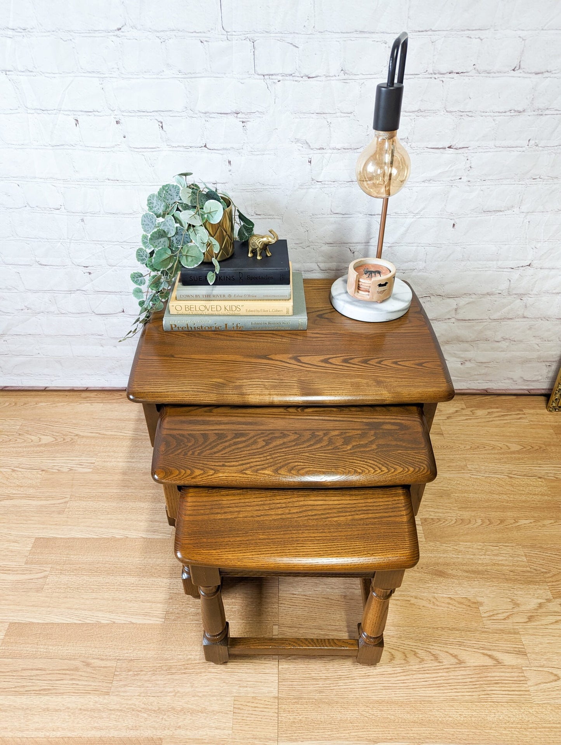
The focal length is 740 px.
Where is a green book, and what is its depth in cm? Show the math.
Pixel: (245, 321)
Opposite edges: (165, 329), (304, 309)
Size in pixels = sqrt((304 - 165)^2 + (329 - 309)^2) = 140 px
Physical size: about 25.9 cm
Depth = focal length * physical size / size in pixels = 740 * 25.9 / 140 = 136.9 cm
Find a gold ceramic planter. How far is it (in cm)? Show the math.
Pixel: (222, 235)
Opposite edges: (217, 260), (228, 200)
Size in pixels = sqrt((228 - 217)^2 + (260 - 200)^2) = 61 px
Physical size: about 11.0 cm
Depth = focal length * physical size / size in pixels = 740 * 11.0 / 61 = 133.4 cm
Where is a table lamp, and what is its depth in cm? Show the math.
Pixel: (380, 183)
Opposite edges: (367, 320), (400, 33)
Size in pixels = sqrt((400 - 367)^2 + (320 - 33)^2) = 289 px
Physical size: about 50.5 cm
Depth = focal length * physical size / size in pixels = 740 * 50.5 / 289 = 129.3 cm
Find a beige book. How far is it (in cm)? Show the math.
Pixel: (229, 306)
Opposite edges: (167, 306), (293, 306)
Size in pixels = 293 - 167 = 126 px
Physical size: about 22.7 cm
Depth = focal length * physical size / size in pixels = 740 * 22.7 / 126 = 133.3 cm
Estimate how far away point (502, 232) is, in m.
1.576
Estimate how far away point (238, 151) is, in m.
1.456
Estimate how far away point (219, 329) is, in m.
1.362
